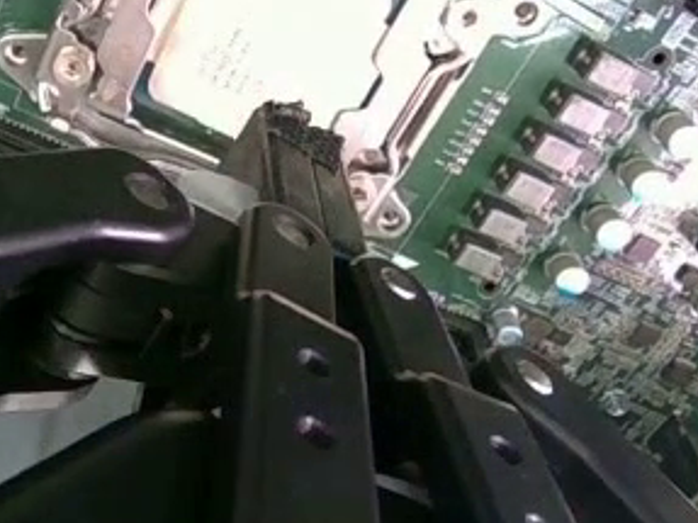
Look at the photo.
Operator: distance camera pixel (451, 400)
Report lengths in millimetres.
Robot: 103
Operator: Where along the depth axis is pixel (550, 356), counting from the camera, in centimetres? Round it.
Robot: 26
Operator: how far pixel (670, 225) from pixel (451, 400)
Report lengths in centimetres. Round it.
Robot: 15
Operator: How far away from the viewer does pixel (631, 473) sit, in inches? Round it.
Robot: 5
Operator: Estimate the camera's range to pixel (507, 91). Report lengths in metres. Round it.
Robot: 0.22
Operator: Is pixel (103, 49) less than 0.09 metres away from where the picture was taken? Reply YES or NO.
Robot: NO
